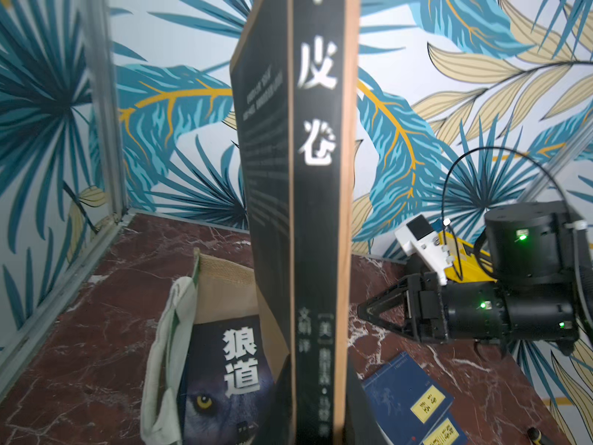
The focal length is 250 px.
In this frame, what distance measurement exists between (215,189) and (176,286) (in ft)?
1.47

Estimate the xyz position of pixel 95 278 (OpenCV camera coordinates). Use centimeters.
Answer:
(-39.8, 10.5, 53.5)

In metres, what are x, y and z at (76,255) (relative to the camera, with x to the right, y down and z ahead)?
(-0.489, 0.070, 0.602)

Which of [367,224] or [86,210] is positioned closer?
[86,210]

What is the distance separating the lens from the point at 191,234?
27.28 inches

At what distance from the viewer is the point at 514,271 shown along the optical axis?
0.22 m

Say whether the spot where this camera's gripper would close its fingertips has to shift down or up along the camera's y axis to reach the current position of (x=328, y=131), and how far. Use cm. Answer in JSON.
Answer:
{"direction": "up", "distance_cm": 6.7}

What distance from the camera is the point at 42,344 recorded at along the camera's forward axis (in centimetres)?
43.4

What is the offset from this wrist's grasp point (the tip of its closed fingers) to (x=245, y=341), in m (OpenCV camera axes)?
(-0.087, 0.128, 0.312)

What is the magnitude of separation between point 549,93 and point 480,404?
0.78 metres

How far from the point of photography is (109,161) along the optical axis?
24.55 inches

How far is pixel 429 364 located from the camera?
0.60m

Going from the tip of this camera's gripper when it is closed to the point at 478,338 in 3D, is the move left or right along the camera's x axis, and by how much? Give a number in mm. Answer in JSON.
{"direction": "right", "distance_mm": 181}

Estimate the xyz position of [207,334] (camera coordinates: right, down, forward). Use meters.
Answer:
(-0.138, 0.166, 0.408)

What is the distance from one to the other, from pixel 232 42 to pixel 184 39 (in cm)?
9.3

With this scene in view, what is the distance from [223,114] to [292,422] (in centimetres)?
63.3

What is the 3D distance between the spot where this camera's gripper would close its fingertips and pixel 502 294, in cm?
25.0

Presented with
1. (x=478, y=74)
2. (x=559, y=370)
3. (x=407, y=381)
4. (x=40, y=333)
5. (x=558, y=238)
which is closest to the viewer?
(x=558, y=238)

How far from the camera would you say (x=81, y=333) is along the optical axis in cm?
45.8

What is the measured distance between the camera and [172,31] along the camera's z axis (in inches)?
20.13

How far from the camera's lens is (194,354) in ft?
1.26

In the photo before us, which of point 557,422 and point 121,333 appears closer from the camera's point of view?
point 121,333

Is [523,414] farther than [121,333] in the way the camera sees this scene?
Yes

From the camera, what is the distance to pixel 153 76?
553 mm

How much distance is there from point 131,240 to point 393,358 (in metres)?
0.68

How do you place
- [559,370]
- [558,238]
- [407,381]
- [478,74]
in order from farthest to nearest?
[559,370]
[478,74]
[407,381]
[558,238]

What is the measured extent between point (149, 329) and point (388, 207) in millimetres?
689
